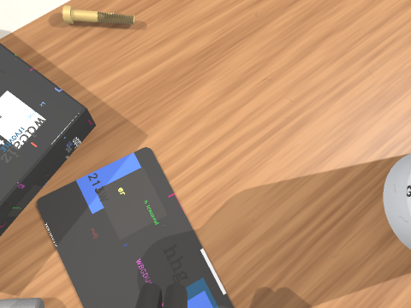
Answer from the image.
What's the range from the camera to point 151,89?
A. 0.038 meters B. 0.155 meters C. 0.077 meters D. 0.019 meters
B
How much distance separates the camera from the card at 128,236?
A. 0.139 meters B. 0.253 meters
A
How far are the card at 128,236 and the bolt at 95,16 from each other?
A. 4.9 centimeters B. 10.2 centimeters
B
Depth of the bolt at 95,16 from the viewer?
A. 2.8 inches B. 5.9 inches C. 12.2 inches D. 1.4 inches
B
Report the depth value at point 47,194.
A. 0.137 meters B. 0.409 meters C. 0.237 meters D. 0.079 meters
A
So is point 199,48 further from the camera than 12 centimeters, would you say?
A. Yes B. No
A
